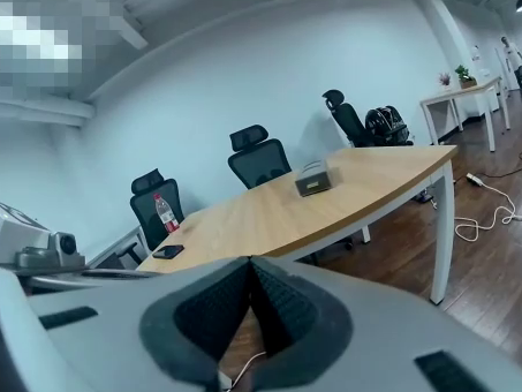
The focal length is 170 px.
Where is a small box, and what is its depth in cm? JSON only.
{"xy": [312, 179], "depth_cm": 58.0}
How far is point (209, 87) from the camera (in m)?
1.81
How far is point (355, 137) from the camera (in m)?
1.54
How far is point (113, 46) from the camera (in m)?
1.53
